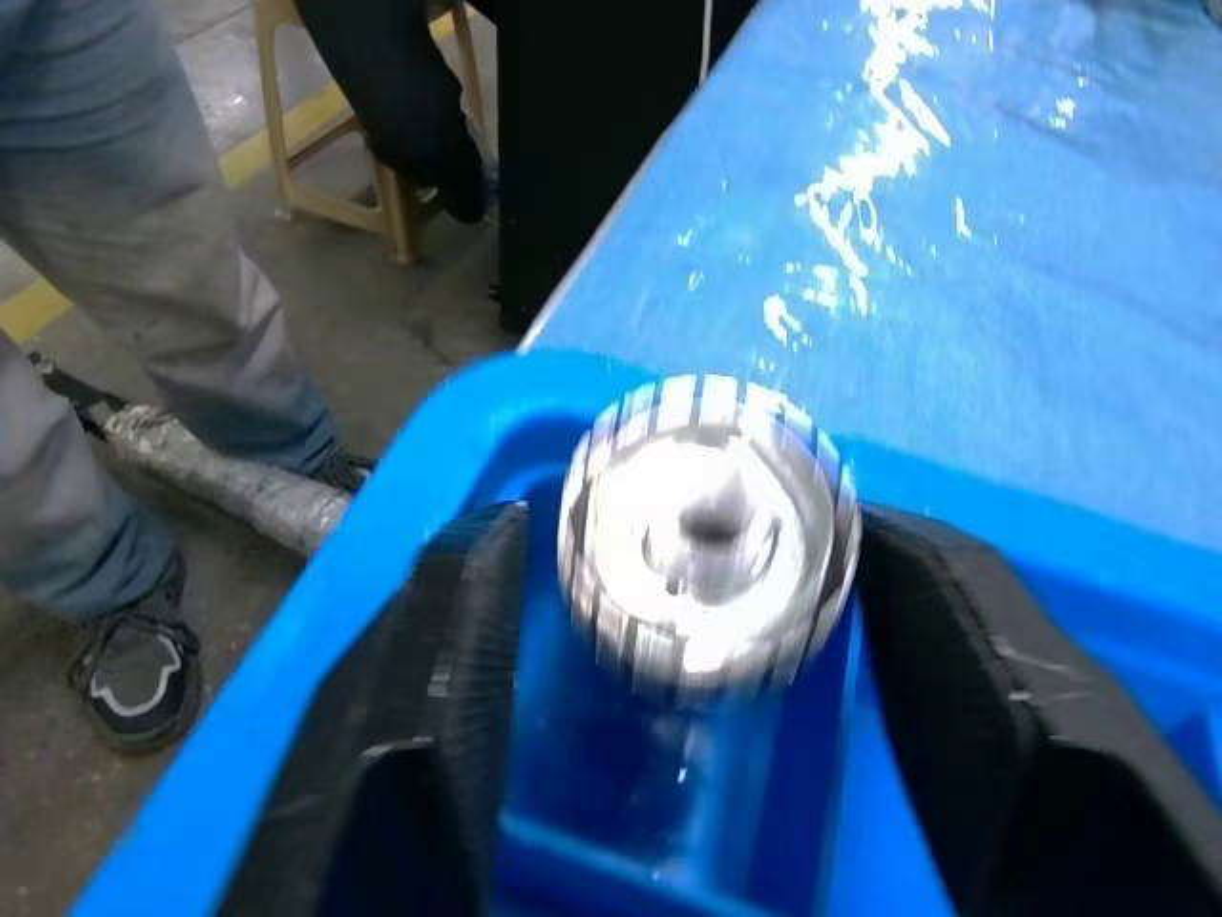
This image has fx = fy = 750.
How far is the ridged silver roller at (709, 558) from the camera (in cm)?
10.1
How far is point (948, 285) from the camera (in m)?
0.248
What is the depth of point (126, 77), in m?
0.511
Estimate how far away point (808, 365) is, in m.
0.214
